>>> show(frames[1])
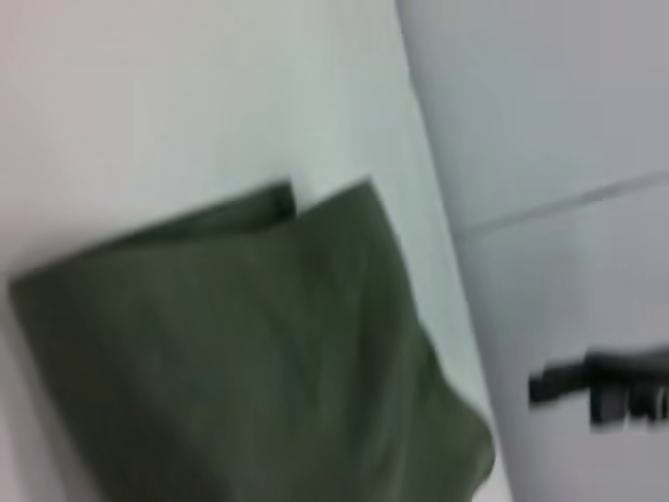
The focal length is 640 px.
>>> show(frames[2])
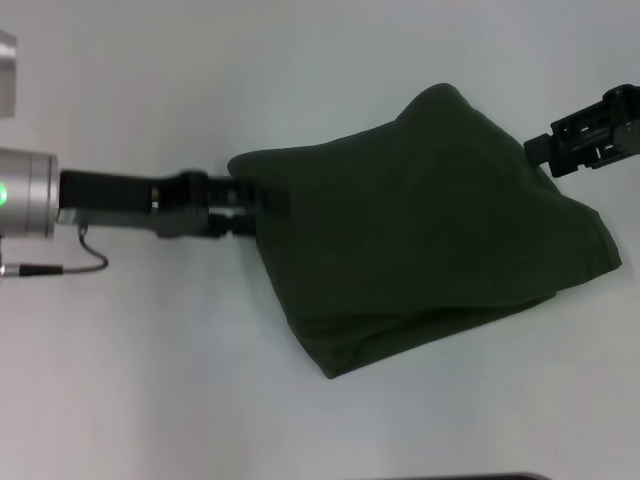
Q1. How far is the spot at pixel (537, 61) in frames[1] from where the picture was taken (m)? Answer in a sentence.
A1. From where the picture was taken, the spot at pixel (537, 61) in frames[1] is about 0.774 metres away.

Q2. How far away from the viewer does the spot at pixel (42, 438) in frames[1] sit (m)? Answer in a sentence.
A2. The spot at pixel (42, 438) in frames[1] has a depth from the camera of 0.198 metres.

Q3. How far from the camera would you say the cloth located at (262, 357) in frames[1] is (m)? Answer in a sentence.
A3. The picture puts the cloth located at (262, 357) in frames[1] at a depth of 0.264 metres.

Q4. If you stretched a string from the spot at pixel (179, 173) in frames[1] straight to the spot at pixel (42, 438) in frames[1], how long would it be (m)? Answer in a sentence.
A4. As the crow flies, the spot at pixel (179, 173) in frames[1] to the spot at pixel (42, 438) in frames[1] is 0.139 metres.

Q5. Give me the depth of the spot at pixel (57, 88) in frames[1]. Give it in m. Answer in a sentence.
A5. The picture puts the spot at pixel (57, 88) in frames[1] at a depth of 0.241 metres.

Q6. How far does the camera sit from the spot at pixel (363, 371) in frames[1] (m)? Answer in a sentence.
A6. In camera coordinates, the spot at pixel (363, 371) in frames[1] has a depth of 0.329 metres.

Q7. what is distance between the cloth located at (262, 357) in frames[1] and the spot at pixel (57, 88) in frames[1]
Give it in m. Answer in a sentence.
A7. Going straight from the cloth located at (262, 357) in frames[1] to the spot at pixel (57, 88) in frames[1] covers 0.131 metres.

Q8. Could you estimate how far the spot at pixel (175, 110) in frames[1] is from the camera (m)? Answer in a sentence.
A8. Along the camera's viewing axis, the spot at pixel (175, 110) in frames[1] is 0.310 metres out.

